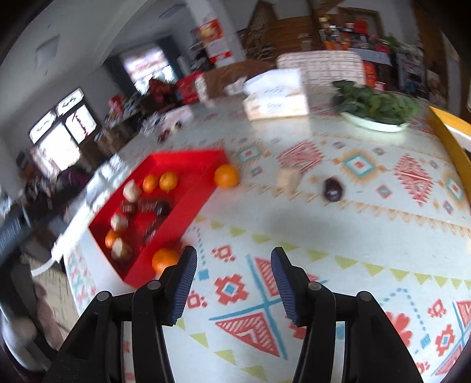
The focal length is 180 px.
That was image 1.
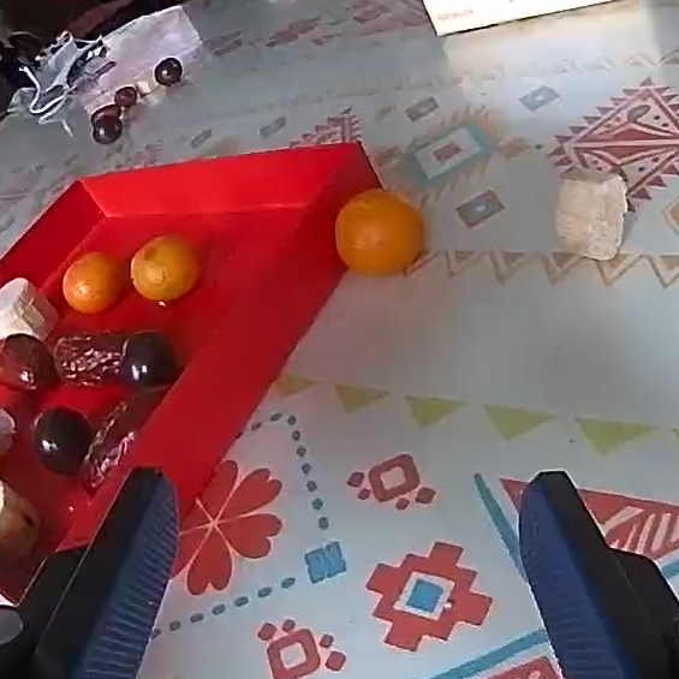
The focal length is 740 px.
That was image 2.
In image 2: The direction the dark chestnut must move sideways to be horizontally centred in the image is right.
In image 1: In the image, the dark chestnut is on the right.
